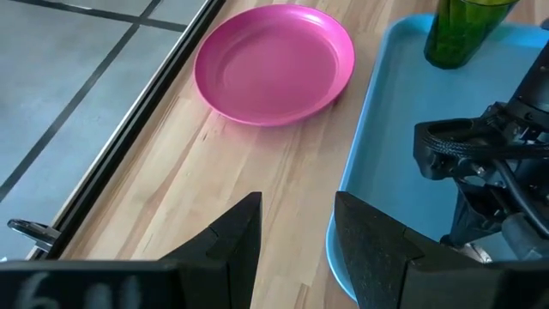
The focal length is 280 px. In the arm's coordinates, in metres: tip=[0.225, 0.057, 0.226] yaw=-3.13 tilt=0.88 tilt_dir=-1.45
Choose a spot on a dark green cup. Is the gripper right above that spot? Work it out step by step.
Dark green cup: at (467, 18)
Going straight down, the gripper lands at: (314, 277)
Error right in the picture ≈ 0.212 m
Error up in the picture ≈ 0.285 m
Picture right, in the arm's axes = (cos(yaw), sin(yaw)) = (cos(-3.13), sin(-3.13)) = (-1.000, -0.012)
Picture up, in the arm's axes = (-sin(yaw), cos(yaw)) = (0.012, -1.000)
Move = error right * picture right + error up * picture up = 0.212 * (-1.000, -0.012) + 0.285 * (0.012, -1.000) = (-0.209, -0.288) m
New position = tip + move = (0.225, 0.057) + (-0.209, -0.288) = (0.016, -0.231) m
Length of the move = sqrt((-0.209)^2 + (-0.288)^2) = 0.356 m
Lined up (within 0.02 m)? 0.356 >= 0.02, so no
